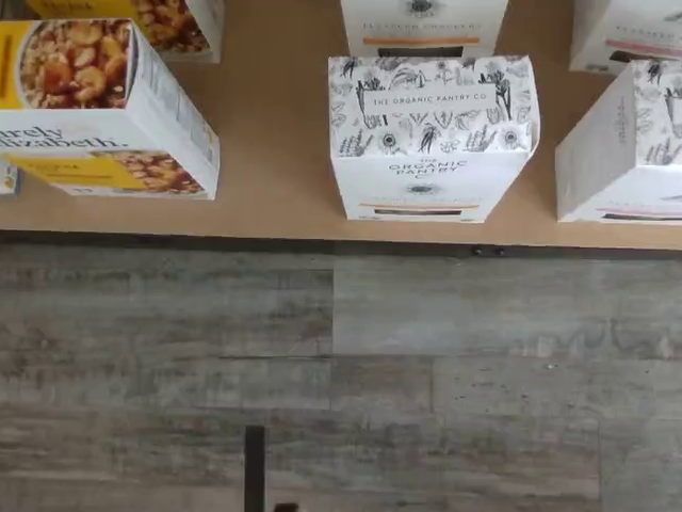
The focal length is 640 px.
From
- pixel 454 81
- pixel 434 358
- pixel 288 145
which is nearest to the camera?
pixel 454 81

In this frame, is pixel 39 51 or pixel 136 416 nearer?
pixel 39 51

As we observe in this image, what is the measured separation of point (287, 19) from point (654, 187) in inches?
14.10

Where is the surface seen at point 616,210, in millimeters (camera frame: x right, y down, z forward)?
(202, -43, 491)

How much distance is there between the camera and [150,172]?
487 millimetres

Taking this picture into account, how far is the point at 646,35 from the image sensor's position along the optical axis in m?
0.492

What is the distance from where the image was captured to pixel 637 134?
0.377 m

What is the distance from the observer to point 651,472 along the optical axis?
585 millimetres

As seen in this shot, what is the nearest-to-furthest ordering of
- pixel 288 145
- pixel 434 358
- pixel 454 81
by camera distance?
pixel 454 81 → pixel 288 145 → pixel 434 358

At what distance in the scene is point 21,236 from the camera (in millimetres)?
614

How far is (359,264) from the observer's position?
0.634 m

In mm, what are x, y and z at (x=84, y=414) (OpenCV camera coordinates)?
(-257, 142, 626)

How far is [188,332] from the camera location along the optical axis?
63.2cm

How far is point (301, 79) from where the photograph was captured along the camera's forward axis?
58.6 centimetres

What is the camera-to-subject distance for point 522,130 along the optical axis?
37.8cm

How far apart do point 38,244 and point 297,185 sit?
0.285m

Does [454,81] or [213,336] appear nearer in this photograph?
[454,81]

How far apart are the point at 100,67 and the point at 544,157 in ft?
1.200

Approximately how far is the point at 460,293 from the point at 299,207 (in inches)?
7.05

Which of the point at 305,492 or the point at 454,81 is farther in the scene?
the point at 305,492

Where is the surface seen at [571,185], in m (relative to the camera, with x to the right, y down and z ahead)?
(0.175, -0.065, 0.511)

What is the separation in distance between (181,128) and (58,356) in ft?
0.991

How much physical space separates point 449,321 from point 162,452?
30.1cm
